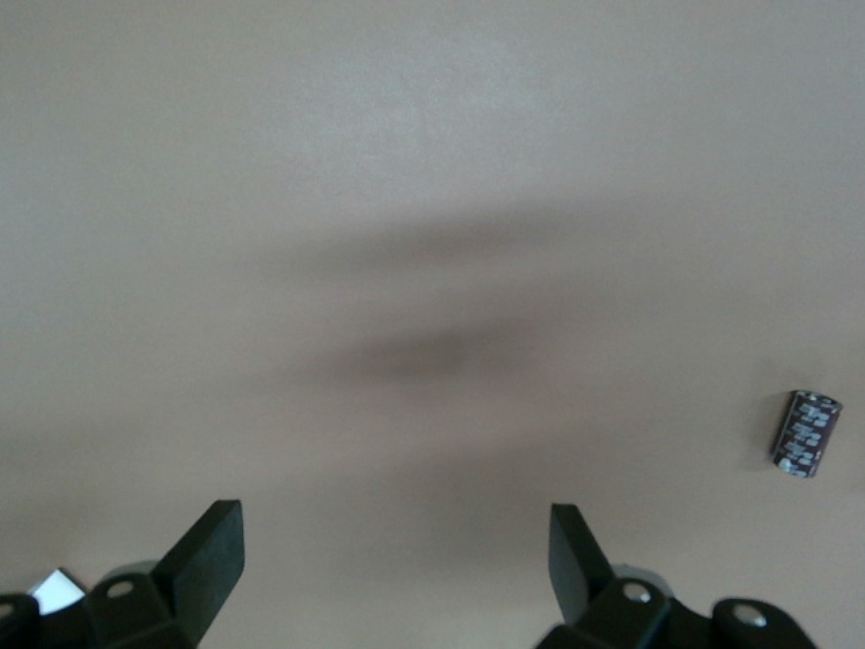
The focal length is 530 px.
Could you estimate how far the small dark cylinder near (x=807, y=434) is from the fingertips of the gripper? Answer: approximately 14.6 in
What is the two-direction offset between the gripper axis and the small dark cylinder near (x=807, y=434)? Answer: 11.6 in to the right / 1.9 in down
